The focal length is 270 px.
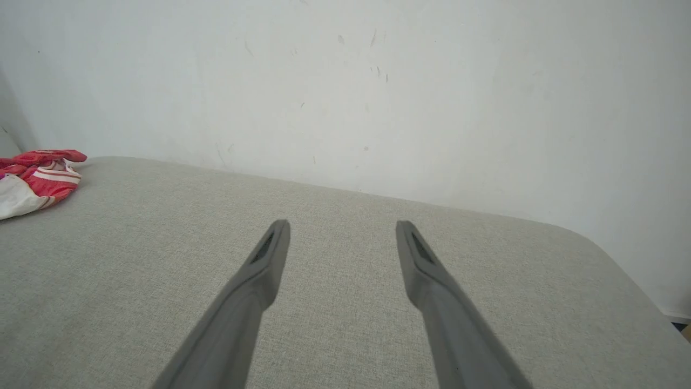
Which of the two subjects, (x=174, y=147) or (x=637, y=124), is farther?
(x=174, y=147)

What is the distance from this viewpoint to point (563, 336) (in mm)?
261

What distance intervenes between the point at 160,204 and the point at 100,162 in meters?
0.312

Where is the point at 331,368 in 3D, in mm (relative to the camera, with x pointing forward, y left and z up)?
(222, 13, -131)

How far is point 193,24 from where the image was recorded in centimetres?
56.1

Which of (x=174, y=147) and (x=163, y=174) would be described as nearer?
(x=163, y=174)

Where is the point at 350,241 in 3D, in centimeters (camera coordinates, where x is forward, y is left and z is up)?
(35.9, -0.5, -3.7)

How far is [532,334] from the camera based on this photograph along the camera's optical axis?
0.259 m

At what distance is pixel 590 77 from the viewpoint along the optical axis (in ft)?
1.492

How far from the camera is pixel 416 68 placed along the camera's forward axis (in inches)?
20.15

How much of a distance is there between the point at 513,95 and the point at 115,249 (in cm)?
67.9

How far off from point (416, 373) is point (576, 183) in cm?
56.5

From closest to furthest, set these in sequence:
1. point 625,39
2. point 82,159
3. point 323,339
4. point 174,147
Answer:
point 323,339
point 625,39
point 82,159
point 174,147

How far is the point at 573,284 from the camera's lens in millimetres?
329

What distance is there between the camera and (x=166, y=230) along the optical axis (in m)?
0.350

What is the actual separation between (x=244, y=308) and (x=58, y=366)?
27.8 cm

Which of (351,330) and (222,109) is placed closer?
(351,330)

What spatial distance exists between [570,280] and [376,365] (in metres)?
0.289

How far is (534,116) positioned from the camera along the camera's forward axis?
1.658 ft

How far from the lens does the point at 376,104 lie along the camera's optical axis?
56.0 centimetres

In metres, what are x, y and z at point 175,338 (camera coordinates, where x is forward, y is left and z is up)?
(0.234, 0.154, -0.112)

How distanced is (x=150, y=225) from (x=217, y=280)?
0.517ft

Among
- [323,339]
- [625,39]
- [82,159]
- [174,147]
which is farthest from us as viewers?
[174,147]
